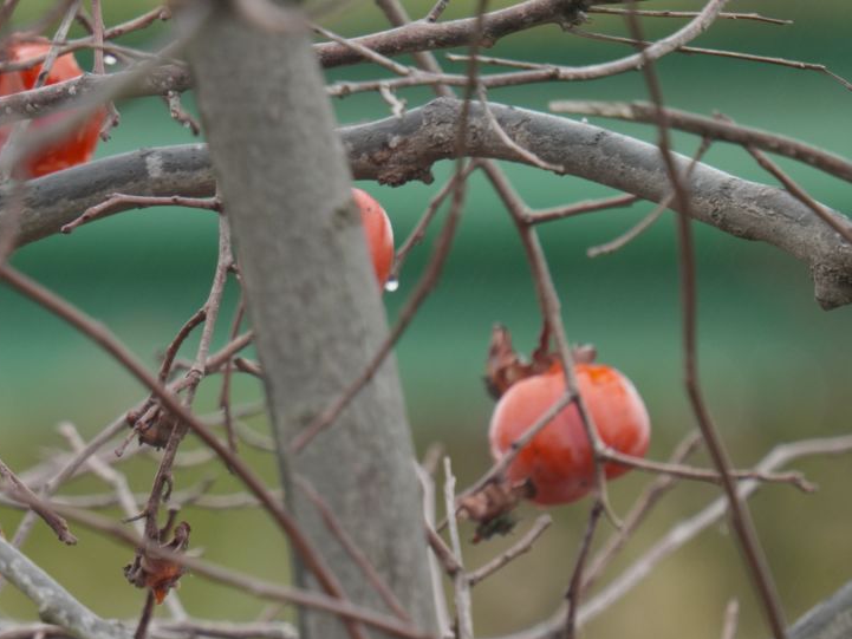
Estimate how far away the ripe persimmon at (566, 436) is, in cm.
564.7
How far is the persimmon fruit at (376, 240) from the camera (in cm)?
551.2
